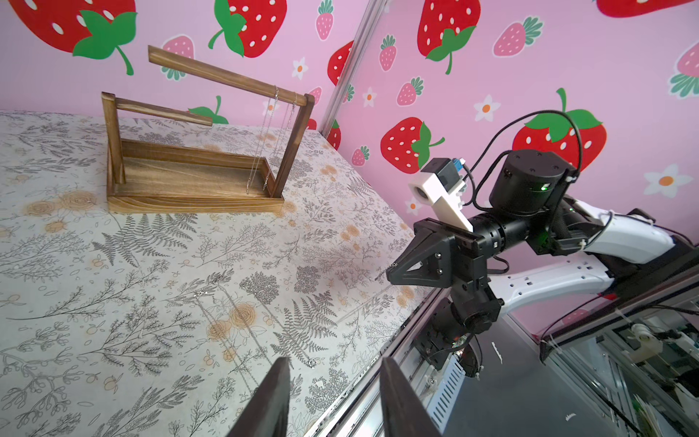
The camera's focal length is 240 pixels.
In the pointing direction, the distance still to close between the jaws and the top bar @ [161, 56] is 0.28 m.
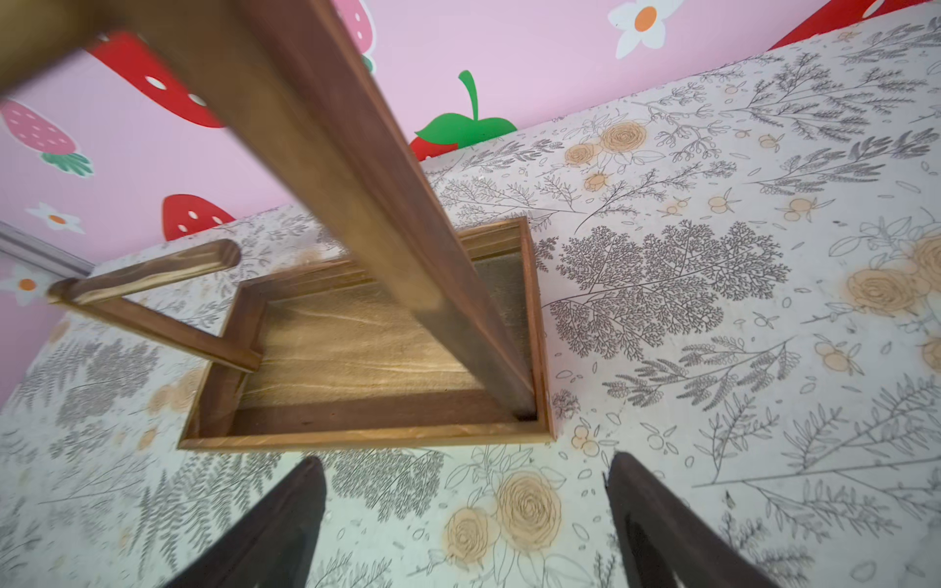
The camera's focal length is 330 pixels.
In the pointing direction, the distance still to close between the jaws and the brown wooden jewelry display stand @ [348, 362] is 0.18 m.
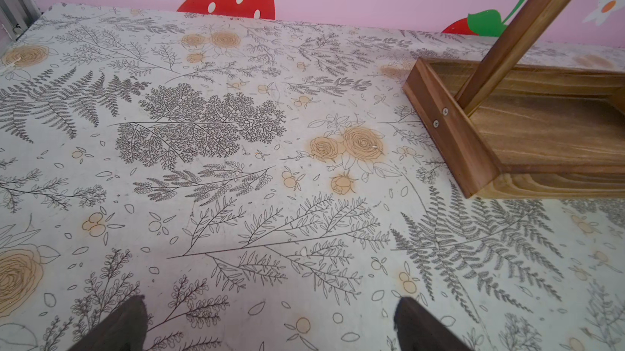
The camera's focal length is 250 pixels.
In the pointing direction, the distance still to close between the jaws and the brown wooden jewelry display stand @ [536, 132] is 0.19 m.
